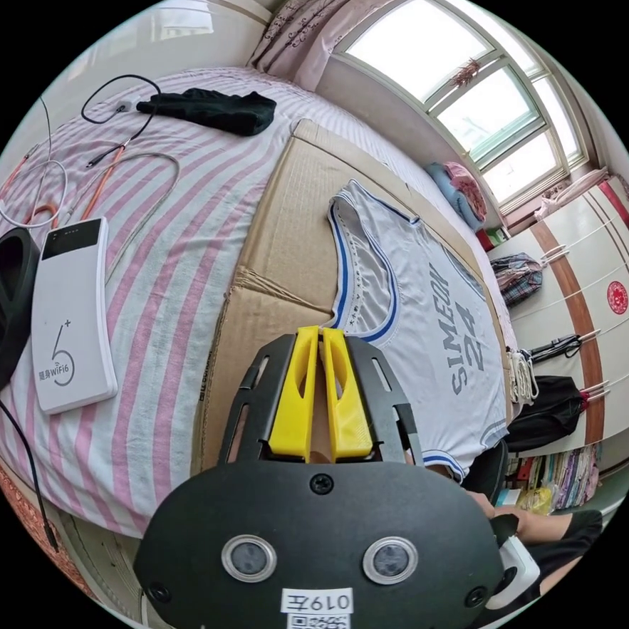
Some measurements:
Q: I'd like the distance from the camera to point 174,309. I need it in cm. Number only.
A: 20.6
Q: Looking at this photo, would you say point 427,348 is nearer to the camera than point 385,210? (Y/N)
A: Y
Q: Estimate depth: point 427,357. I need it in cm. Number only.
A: 38.1
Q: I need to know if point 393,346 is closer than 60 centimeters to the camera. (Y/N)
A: Y
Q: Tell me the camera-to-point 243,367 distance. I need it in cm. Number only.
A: 20.2
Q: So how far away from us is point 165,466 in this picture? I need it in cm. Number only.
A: 13.0
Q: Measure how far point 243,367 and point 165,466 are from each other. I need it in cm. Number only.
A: 14.0
